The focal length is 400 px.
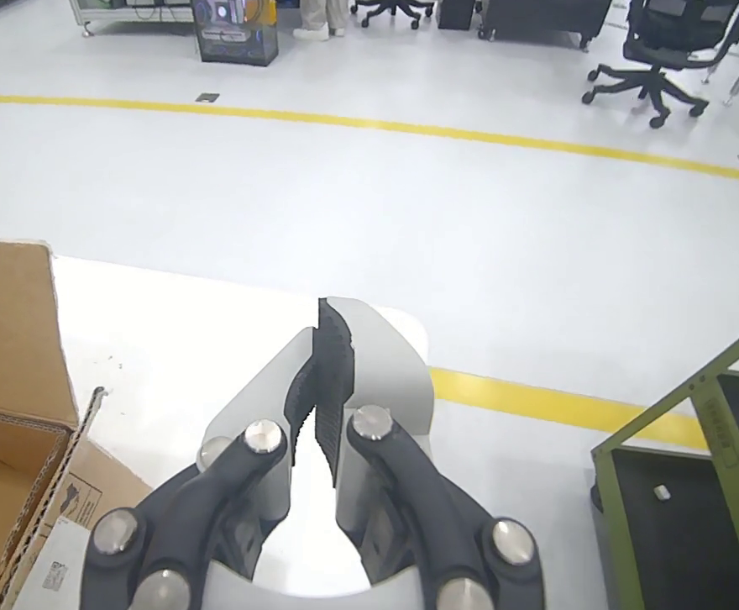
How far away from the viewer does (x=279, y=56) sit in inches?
105.85

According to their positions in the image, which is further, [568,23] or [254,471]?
[568,23]

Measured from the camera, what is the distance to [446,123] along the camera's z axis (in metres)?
2.164

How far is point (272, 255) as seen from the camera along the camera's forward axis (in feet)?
4.731

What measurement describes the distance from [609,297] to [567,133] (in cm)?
117.6

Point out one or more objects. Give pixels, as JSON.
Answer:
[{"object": "green-framed bin", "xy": [640, 448]}]

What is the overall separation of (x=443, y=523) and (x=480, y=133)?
7.540 feet

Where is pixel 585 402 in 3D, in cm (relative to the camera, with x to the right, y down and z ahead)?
(56.9, 26.0, 110.2)

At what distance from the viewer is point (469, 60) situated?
2.795 metres

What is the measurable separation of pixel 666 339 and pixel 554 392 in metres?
0.463

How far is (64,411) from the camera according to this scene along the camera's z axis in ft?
0.777

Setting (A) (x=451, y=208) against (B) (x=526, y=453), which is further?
(A) (x=451, y=208)

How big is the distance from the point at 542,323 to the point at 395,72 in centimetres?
202.1

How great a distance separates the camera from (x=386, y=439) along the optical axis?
84mm

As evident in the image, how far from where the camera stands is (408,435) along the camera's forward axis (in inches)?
3.42

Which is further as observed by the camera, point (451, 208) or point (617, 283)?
point (451, 208)

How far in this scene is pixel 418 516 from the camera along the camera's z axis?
7.0cm

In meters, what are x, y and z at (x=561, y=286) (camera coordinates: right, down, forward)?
(0.634, -0.061, 1.411)
